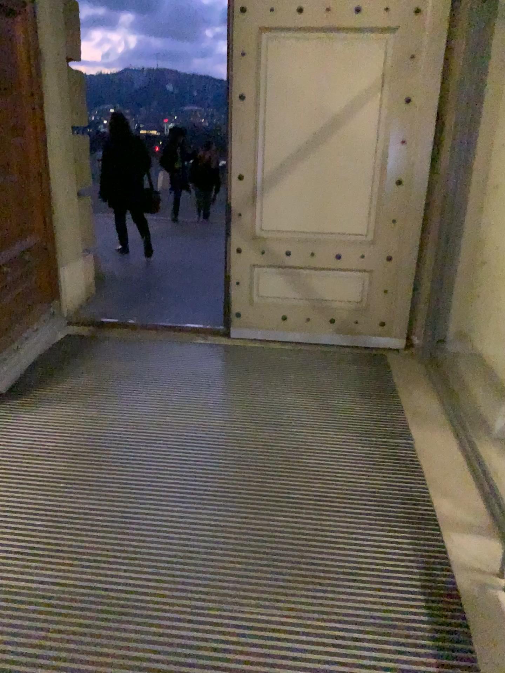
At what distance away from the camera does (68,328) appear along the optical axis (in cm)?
446

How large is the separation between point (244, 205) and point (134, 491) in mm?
2325

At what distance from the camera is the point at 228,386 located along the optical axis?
363 centimetres

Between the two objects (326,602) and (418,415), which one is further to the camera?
(418,415)

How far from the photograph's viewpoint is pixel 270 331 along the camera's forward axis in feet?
14.4

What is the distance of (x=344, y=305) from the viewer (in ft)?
14.0

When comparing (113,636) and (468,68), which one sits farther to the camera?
(468,68)

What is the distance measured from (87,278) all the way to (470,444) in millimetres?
3457

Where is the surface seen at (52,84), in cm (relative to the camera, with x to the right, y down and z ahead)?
(-149, -183, 419)

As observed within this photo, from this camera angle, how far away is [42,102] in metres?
3.96

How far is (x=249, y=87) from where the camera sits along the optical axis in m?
3.86

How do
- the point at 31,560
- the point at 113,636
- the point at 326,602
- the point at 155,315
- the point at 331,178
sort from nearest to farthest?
the point at 113,636 < the point at 326,602 < the point at 31,560 < the point at 331,178 < the point at 155,315

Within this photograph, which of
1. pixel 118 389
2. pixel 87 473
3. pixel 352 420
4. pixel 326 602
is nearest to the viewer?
pixel 326 602

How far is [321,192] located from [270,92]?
759 millimetres

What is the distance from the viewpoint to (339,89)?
12.4 feet

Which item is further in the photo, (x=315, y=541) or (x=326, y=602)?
(x=315, y=541)

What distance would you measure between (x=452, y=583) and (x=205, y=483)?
1134 millimetres

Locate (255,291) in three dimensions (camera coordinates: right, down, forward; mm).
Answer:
(28, -288, 4320)

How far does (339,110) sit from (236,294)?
1.51 meters

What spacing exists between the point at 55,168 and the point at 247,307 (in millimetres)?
1797

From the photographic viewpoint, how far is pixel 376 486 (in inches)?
104

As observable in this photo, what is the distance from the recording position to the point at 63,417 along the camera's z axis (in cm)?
318

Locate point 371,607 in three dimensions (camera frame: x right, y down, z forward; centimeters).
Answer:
(42, 97, 196)
